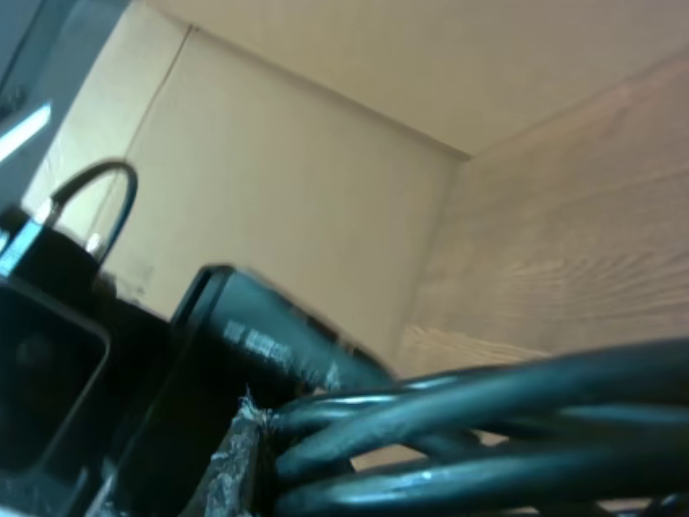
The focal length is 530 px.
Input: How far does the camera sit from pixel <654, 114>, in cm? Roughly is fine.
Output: 64cm
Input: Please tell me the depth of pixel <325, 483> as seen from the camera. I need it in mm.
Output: 67mm
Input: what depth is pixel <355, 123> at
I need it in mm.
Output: 1136mm
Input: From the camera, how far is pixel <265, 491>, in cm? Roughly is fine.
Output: 7cm
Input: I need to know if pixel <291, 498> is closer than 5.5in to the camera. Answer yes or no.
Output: yes
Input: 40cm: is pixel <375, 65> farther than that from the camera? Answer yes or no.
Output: yes
